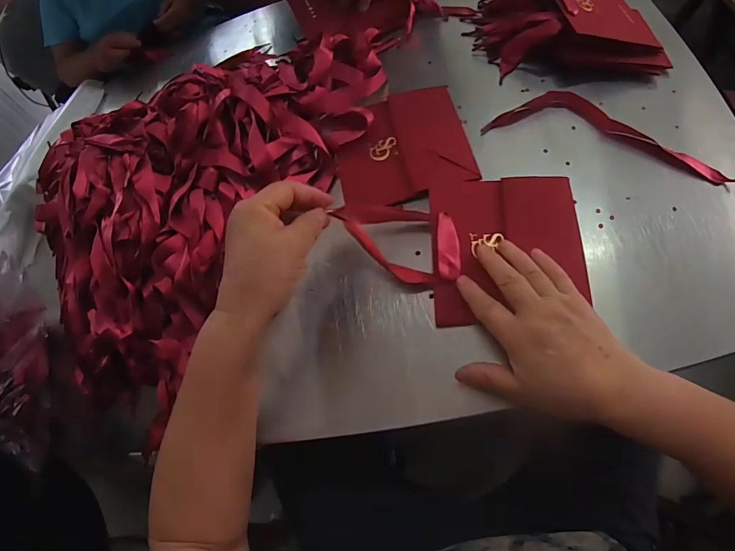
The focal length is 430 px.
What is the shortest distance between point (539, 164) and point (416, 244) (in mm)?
151

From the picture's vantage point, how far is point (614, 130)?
15.21 inches

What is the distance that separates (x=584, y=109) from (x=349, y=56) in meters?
0.293

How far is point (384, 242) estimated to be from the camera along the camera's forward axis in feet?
1.343

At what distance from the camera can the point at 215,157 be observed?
452 mm

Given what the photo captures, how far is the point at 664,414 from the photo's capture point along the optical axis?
244mm

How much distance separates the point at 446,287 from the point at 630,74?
0.356m

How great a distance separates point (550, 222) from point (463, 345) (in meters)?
0.143

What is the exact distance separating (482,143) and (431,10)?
0.269 metres

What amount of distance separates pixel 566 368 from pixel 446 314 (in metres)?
0.119

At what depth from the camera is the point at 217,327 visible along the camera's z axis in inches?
11.83

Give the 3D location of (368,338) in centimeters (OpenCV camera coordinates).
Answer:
(0.1, 5.7, 38.6)

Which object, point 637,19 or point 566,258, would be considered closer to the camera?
point 566,258

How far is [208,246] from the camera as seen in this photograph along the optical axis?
16.25 inches

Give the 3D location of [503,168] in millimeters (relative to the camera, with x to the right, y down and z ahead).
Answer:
(132, -108, 405)

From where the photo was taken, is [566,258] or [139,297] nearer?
[566,258]

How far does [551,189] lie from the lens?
387 mm

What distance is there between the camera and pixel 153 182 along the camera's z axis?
0.443m

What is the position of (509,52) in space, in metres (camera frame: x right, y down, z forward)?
(0.156, -0.271, 0.444)

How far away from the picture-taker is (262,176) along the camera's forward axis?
453 millimetres
